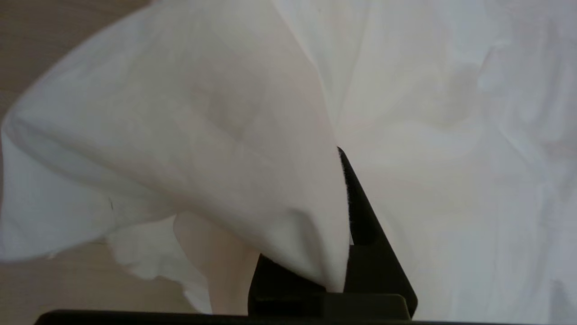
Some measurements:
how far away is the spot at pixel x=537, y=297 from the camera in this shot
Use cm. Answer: 28.6 cm
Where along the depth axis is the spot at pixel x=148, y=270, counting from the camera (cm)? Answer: 26.5 cm
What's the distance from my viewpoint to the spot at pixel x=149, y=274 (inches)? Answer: 10.4 in
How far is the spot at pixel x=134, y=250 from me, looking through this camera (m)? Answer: 0.264 m
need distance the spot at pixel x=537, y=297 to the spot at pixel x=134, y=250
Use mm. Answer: 390 mm
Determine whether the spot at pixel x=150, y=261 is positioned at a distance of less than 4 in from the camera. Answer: No
